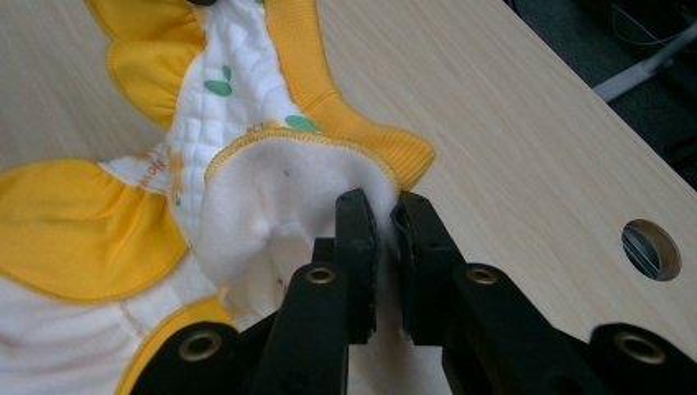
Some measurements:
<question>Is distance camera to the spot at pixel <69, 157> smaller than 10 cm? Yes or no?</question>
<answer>No.</answer>
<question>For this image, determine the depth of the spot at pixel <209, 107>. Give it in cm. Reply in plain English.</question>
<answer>The spot at pixel <209, 107> sits 14.9 cm from the camera.</answer>
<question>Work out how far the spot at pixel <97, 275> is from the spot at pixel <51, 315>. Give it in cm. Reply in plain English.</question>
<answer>Straight-line distance, the spot at pixel <97, 275> to the spot at pixel <51, 315>: 2.9 cm.</answer>
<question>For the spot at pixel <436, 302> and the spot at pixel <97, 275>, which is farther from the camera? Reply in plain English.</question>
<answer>Measured from the camera, the farther of the spot at pixel <436, 302> and the spot at pixel <97, 275> is the spot at pixel <97, 275>.</answer>
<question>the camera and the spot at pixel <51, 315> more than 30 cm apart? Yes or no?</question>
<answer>No.</answer>
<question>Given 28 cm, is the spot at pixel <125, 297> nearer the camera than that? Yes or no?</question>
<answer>Yes.</answer>
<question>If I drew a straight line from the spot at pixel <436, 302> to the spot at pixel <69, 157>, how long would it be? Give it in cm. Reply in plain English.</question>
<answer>The direct distance between the spot at pixel <436, 302> and the spot at pixel <69, 157> works out to 26.6 cm.</answer>
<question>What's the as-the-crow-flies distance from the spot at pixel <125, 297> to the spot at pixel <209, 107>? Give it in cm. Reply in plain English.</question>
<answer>A straight line from the spot at pixel <125, 297> to the spot at pixel <209, 107> would be 13.1 cm long.</answer>
